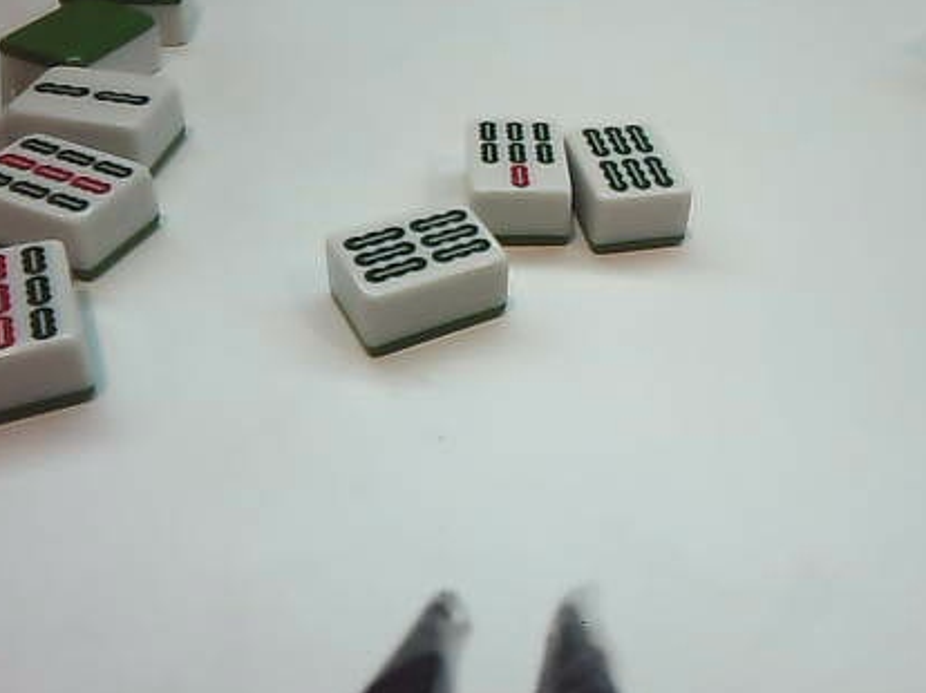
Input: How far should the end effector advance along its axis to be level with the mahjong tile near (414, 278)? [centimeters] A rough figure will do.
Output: About 18 cm, forward only.
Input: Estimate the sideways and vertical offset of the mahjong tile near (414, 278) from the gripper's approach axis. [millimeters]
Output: The alignment correction needed for the mahjong tile near (414, 278) in gripper coordinates is 45 mm left and 69 mm down.
